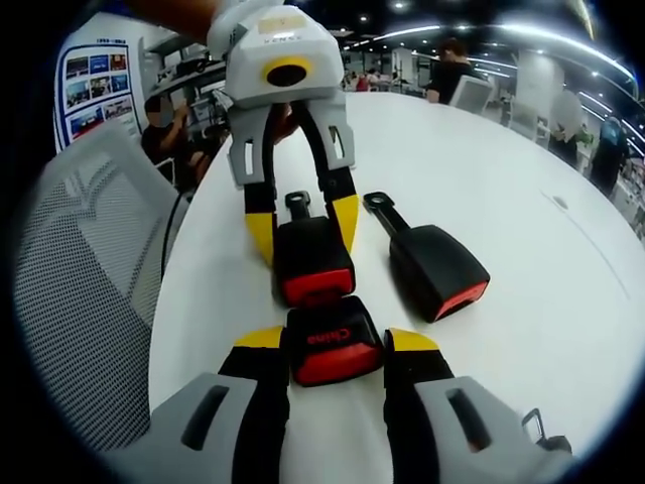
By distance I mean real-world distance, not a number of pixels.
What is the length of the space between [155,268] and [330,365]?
0.210 m

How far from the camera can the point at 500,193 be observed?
0.245 meters

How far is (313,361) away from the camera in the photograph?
9.4 centimetres

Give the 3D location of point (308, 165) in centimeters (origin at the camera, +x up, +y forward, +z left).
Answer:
(11.6, 32.5, 3.2)

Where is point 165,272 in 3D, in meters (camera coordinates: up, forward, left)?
(-0.036, 0.174, 0.171)

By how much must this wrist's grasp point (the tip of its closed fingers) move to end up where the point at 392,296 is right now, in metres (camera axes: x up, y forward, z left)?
(0.020, 0.019, -0.042)

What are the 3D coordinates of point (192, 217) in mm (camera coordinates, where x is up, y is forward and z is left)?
(29, 245, 184)

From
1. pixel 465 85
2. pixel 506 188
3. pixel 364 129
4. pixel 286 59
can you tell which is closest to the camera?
pixel 286 59

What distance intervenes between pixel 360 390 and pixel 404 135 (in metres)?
0.498

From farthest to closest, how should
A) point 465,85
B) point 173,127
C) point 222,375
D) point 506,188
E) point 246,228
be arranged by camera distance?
point 173,127, point 465,85, point 506,188, point 246,228, point 222,375

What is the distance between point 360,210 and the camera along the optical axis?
0.224 metres

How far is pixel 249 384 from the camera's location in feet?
0.192

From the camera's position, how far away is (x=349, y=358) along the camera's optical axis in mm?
95

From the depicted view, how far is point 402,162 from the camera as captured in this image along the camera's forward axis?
31.8cm

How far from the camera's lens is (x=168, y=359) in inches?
4.23

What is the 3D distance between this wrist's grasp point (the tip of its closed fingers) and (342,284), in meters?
0.034

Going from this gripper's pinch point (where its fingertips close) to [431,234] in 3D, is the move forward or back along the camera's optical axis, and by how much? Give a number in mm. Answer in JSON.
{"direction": "forward", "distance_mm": 25}

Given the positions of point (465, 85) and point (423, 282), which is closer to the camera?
point (423, 282)

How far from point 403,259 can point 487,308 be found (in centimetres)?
8.1

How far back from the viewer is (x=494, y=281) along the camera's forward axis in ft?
0.459

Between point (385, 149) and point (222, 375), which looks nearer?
point (222, 375)

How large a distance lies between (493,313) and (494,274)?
41 mm

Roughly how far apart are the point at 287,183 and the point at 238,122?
0.157 metres

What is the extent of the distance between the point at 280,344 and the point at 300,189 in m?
0.216

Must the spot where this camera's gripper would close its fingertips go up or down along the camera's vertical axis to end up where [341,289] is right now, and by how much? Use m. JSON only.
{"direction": "up", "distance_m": 0.029}

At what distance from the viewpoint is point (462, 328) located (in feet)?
0.385

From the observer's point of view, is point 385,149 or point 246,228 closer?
point 246,228
